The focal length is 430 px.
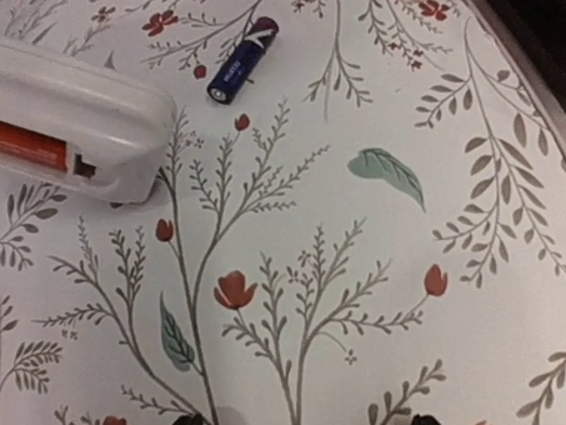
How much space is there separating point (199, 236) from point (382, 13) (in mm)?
123

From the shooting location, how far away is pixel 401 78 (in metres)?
0.149

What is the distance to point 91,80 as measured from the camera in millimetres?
98

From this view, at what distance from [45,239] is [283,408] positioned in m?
0.103

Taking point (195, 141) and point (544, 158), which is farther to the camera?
point (195, 141)

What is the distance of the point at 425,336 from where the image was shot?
0.106 meters

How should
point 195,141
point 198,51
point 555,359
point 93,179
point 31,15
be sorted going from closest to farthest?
point 555,359 < point 93,179 < point 195,141 < point 198,51 < point 31,15

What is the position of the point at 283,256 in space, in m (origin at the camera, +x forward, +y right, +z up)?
(0.123, 0.000, -0.013)

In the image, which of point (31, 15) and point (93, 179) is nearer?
point (93, 179)

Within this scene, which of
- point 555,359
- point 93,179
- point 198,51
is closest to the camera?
point 555,359

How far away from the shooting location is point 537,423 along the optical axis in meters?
0.088

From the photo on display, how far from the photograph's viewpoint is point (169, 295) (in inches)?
4.84

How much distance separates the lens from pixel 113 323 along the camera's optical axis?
4.78 inches

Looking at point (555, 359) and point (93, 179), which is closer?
point (555, 359)

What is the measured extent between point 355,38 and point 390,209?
3.16 inches

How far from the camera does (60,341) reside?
4.77 inches

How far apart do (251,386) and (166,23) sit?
0.168 m

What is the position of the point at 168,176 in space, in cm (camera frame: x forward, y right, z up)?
(14.4, -4.0, 1.2)

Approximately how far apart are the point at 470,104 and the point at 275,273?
9.0 centimetres

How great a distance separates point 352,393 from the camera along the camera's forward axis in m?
0.102

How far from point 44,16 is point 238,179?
0.647 feet

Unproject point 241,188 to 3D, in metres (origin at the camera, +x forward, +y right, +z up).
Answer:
(0.136, -0.013, 0.008)

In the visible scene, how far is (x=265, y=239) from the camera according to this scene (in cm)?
12.7
